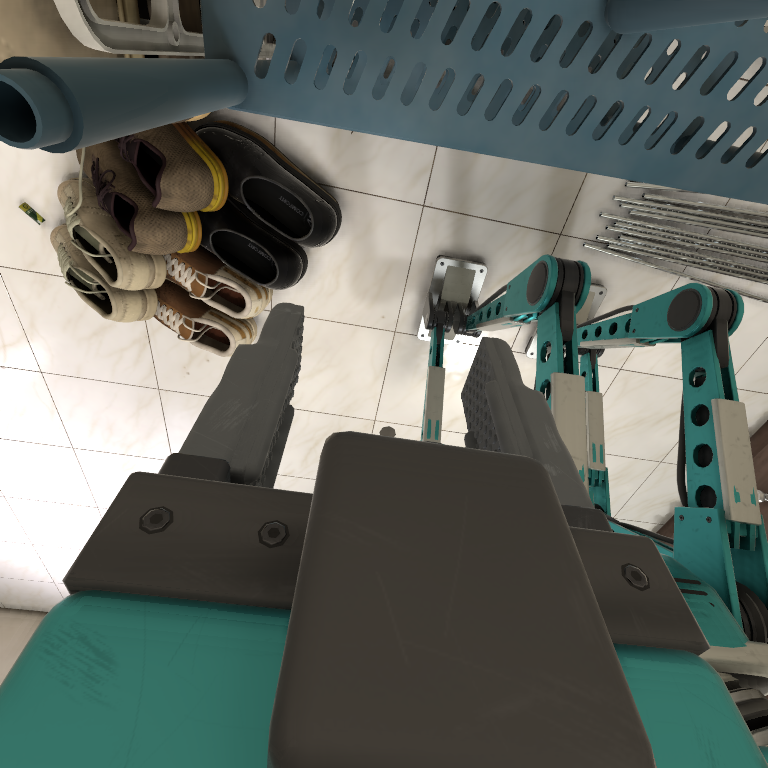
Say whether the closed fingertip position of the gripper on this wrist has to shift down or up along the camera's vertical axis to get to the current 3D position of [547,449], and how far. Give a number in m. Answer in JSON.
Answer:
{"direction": "down", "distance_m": 0.028}

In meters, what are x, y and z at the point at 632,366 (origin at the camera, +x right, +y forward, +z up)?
(0.642, 1.091, 0.045)

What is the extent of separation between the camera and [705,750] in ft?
0.173

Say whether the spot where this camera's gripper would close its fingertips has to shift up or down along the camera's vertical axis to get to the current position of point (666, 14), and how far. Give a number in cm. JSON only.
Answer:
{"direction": "up", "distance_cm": 17.4}

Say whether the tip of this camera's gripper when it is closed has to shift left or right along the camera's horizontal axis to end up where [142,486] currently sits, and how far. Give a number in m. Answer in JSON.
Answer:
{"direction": "left", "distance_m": 0.041}

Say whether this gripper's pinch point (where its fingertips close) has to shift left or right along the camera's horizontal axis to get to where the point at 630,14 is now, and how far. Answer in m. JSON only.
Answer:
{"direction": "right", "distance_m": 0.139}

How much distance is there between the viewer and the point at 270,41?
0.658 m

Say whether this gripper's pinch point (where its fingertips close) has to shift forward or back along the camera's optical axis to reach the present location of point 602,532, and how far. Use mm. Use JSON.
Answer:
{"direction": "back", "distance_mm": 80}

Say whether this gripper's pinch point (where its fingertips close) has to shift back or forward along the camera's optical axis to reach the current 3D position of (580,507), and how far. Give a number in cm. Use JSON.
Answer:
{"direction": "back", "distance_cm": 6.5}

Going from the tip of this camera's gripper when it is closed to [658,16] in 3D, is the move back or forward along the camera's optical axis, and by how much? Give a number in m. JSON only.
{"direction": "forward", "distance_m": 0.061}

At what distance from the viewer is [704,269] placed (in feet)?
3.025

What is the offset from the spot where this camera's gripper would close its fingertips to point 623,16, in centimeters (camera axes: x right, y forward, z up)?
(13.9, 9.1, 20.5)

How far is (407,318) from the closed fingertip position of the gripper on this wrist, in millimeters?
873

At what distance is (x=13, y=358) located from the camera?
1.108 metres

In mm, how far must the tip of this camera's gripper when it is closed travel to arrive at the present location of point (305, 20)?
266

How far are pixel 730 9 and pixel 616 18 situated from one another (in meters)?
0.107

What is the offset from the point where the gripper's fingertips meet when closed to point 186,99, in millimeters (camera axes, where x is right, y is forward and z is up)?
(-101, 55, 132)

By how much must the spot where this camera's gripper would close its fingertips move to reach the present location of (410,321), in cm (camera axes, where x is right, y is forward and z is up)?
(6.3, 86.4, 14.0)
